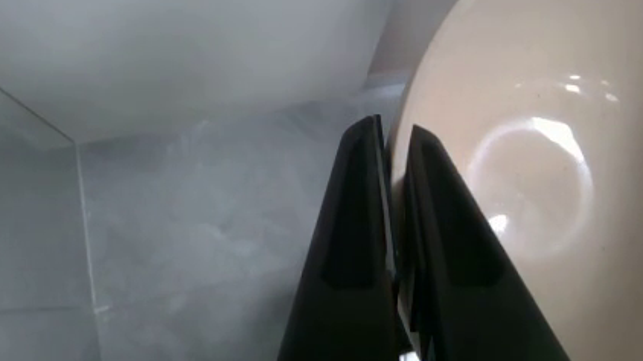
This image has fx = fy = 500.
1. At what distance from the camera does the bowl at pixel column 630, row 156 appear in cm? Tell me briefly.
It's roughly 15.4 cm from the lens.
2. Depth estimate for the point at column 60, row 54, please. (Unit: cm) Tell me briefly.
It's 44.4 cm away.
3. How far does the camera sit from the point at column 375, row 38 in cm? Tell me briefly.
I'd say 55.4 cm.
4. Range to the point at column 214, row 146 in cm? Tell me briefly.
About 77.6 cm from the camera.
